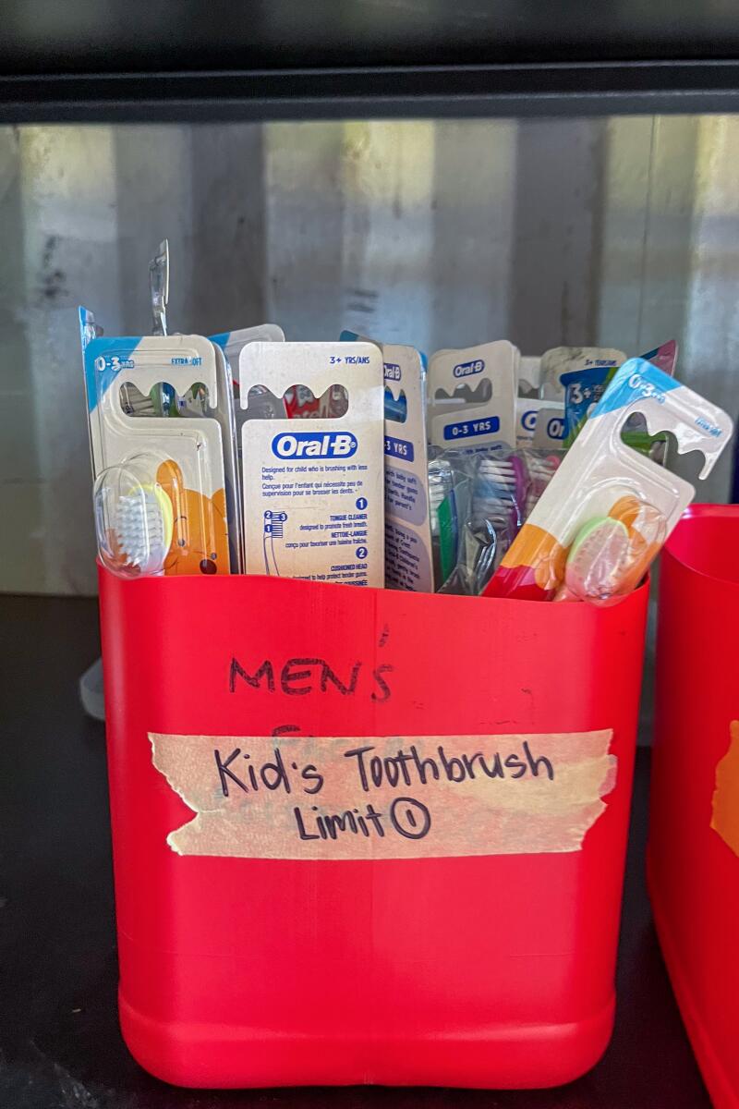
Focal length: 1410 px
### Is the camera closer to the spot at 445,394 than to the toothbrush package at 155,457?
No.

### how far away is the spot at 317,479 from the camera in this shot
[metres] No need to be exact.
0.55 m.

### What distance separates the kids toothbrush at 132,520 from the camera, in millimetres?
520 mm.

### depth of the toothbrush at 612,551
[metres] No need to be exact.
0.51 m.

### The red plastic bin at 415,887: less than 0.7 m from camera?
Yes.

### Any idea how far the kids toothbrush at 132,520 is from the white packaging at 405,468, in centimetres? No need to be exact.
11 cm.

